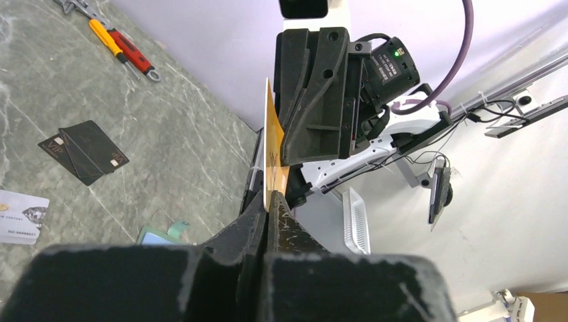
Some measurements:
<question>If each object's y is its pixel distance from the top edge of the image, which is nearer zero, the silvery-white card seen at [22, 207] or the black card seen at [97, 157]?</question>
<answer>the black card</answer>
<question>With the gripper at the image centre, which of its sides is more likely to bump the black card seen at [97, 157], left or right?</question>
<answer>left</answer>
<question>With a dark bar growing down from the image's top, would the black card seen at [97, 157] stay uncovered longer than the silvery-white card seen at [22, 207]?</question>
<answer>no</answer>
